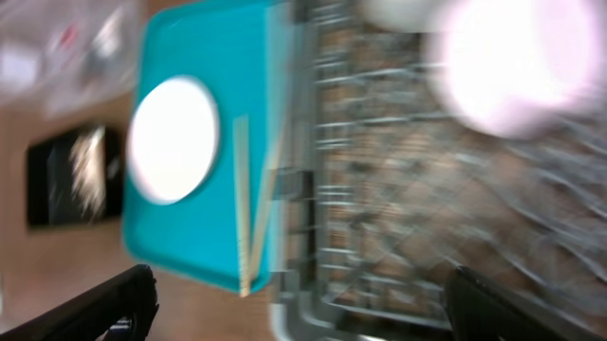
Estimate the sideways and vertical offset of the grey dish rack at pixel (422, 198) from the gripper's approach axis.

right 124 mm / down 88 mm

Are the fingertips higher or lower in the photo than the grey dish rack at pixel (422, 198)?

lower

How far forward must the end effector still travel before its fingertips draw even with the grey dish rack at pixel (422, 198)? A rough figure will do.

206 mm

